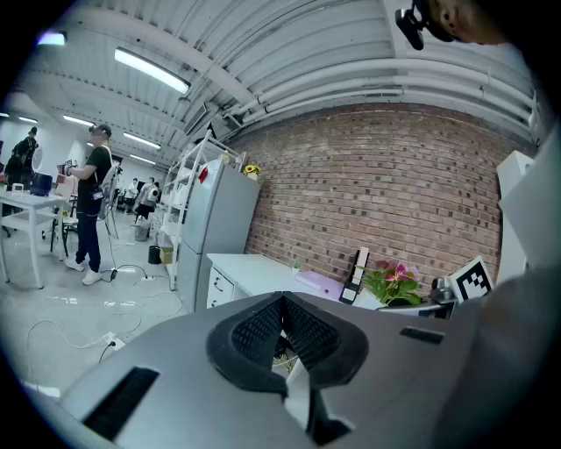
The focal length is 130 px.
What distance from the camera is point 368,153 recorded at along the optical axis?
0.930m

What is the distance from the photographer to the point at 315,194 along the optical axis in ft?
3.817

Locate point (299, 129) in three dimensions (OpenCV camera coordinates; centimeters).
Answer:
(22.6, -116.5, 140.4)

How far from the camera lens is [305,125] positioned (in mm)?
1358

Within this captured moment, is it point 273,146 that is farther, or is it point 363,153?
point 273,146

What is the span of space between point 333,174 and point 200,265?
4.715 feet

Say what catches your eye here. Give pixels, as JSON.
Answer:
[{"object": "flowers", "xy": [394, 281]}]

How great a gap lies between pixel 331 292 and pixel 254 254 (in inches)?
33.04

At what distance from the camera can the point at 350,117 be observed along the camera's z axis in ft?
3.461

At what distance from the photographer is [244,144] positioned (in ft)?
6.651

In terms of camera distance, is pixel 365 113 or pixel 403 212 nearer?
pixel 403 212

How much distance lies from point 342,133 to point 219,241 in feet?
5.235

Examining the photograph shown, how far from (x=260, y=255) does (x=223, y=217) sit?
0.540 metres

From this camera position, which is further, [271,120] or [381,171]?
[271,120]

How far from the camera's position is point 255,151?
1807 millimetres

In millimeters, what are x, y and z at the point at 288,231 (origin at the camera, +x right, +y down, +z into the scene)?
(76, 62, 1257)

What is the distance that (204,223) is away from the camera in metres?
1.030

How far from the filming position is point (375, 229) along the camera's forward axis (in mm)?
845
